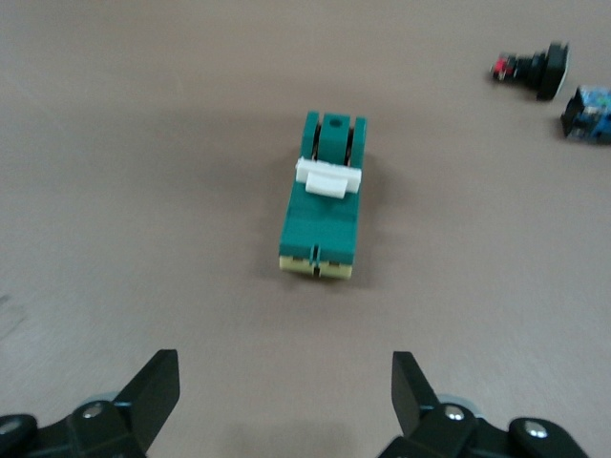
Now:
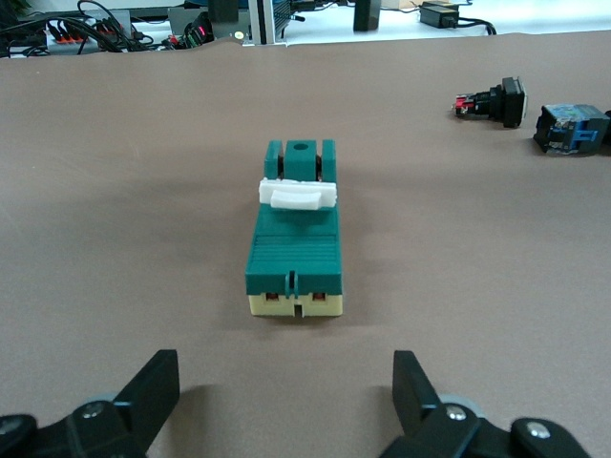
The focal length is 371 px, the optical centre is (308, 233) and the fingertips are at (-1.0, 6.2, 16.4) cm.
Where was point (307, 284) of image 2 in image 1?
[327, 256]
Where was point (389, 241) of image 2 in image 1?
[400, 214]
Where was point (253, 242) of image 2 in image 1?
[287, 213]
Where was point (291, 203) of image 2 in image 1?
[322, 190]
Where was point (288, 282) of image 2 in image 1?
[313, 253]
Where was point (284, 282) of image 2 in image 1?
[309, 252]
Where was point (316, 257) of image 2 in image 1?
[336, 234]
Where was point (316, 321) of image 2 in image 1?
[329, 280]
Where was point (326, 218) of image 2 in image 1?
[349, 198]
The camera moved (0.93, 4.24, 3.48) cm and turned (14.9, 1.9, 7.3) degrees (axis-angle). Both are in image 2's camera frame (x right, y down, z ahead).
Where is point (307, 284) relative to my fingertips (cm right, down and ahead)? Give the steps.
Same point in image 1: (327, 256)
Lens distortion: small
Without the rotation = (327, 256) rotated by (-14.9, -1.9, -7.3) degrees = (325, 354)
Disparity in y = 354 - 284 = 70 px
Pixels from centre = 354 - 233 = 121 px
Depth = (focal length * move down - pixels from centre * move ahead) / disparity = (371 * 4.24 - 121 * 3.48) / 70 = (1573.04 - 421.08) / 70 = 1151.96 / 70 = 16.5 cm
Right of the camera = (x - centre x) * depth / focal length = (307 - 308) * 16.5 / 371 = 0.0 cm
Down from the camera = (y - centre y) * depth / focal length = (284 - 233) * 16.5 / 371 = 2.3 cm
From the fingertips = (right, down, depth) - fingertips = (0.0, 2.3, 16.5) - (-1.0, 6.2, 16.4) = (1.0, -3.9, 0.1) cm
Would closing now pinch that exact spot? no
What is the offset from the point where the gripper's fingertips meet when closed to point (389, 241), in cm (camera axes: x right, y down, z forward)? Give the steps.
Same point in image 1: (400, 214)
Lens distortion: small
Without the rotation = (400, 214) rotated by (-14.9, -1.9, -7.3) degrees = (391, 300)
Disparity in y = 300 - 241 = 59 px
Pixels from centre = 300 - 233 = 67 px
Depth = (focal length * move down - pixels from centre * move ahead) / disparity = (371 * 4.24 - 67 * 3.48) / 59 = (1573.04 - 233.16) / 59 = 1339.88 / 59 = 22.7 cm
Right of the camera = (x - centre x) * depth / focal length = (389 - 308) * 22.7 / 371 = 5.0 cm
Down from the camera = (y - centre y) * depth / focal length = (241 - 233) * 22.7 / 371 = 0.5 cm
From the fingertips = (right, down, depth) - fingertips = (5.0, 0.5, 22.7) - (-1.0, 6.2, 16.4) = (6.0, -5.7, 6.3) cm
Would closing now pinch that exact spot? no
